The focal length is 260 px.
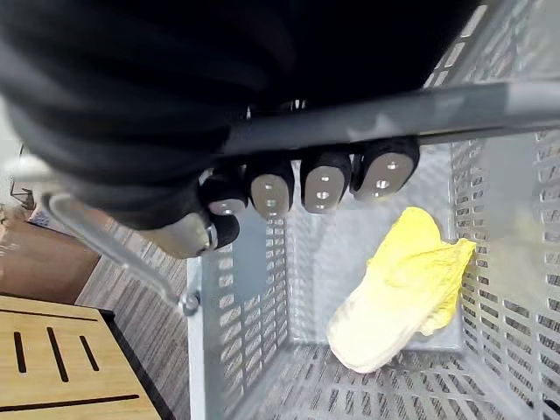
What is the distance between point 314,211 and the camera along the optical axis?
0.321 feet

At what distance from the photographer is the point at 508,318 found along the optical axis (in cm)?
19.6

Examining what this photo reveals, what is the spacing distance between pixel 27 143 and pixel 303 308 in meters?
0.311

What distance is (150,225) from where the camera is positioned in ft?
0.243

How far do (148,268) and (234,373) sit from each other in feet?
0.369

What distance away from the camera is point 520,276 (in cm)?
17.8

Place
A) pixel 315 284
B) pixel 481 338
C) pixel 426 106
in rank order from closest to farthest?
pixel 426 106 → pixel 481 338 → pixel 315 284

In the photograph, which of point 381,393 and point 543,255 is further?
point 381,393

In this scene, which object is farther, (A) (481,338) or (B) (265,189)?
(A) (481,338)

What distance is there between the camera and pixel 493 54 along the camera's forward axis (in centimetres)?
17.5

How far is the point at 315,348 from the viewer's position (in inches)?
12.10

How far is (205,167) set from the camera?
0.066 metres

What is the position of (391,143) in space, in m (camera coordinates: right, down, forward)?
(0.032, -0.021, 0.072)

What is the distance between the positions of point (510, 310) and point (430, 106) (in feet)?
0.680

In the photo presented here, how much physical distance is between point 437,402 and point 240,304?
18.2 centimetres

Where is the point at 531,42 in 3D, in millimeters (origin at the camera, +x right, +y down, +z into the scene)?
(143, -99, 143)

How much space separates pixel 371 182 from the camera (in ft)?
0.276

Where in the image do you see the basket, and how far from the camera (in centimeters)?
[236, 351], 21.7 centimeters
